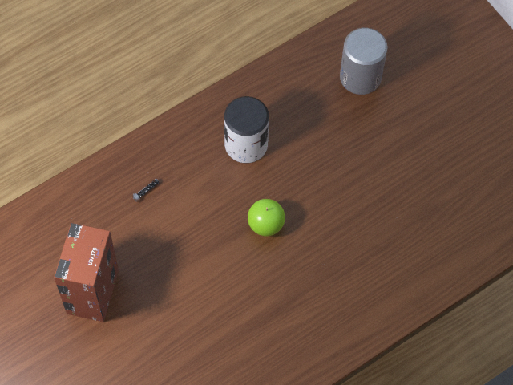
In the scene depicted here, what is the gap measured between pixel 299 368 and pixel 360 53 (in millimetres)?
541

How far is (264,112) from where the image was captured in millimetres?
2190

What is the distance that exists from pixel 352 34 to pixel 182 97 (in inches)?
33.20

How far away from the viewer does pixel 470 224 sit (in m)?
2.230

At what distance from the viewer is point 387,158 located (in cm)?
228.0

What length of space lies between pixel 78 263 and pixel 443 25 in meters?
0.827

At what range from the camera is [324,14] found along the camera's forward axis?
3.129 m

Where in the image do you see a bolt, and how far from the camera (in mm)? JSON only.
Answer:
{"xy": [145, 190], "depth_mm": 2237}

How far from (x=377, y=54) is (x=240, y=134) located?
0.276 m

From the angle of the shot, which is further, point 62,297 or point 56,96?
point 56,96

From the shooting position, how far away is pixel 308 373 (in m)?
2.116

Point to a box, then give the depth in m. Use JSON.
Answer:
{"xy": [86, 272], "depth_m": 2.008}

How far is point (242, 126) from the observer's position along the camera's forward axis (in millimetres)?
2179

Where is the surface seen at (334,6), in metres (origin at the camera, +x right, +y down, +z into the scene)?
(0.185, -0.442, 3.139)

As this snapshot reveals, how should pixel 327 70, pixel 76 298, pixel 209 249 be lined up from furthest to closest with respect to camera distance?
pixel 327 70 > pixel 209 249 > pixel 76 298

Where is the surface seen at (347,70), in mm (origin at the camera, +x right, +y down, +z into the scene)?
(156, -210, 2278)

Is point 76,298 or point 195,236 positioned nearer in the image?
point 76,298

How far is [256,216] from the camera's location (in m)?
2.173

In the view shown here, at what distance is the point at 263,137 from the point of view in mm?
2210
